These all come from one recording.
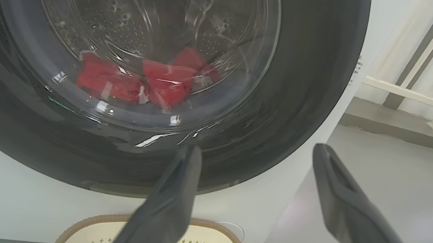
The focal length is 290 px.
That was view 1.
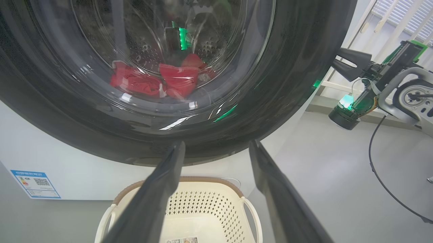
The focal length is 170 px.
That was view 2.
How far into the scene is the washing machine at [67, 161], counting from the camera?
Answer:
321 millimetres
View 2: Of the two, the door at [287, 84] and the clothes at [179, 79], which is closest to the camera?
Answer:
The door
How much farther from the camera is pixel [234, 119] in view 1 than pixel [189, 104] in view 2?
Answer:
86 millimetres
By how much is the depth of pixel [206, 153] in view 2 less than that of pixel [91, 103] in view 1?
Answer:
107 millimetres
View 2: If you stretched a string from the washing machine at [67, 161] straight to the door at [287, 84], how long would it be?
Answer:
437 millimetres
